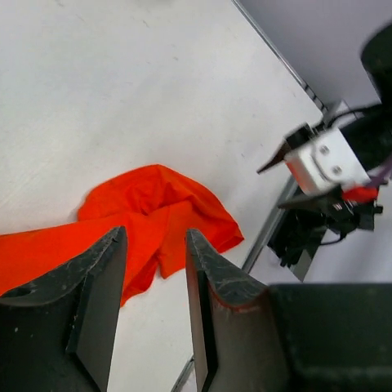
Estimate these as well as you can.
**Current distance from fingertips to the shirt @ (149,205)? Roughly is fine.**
approx. 12 inches

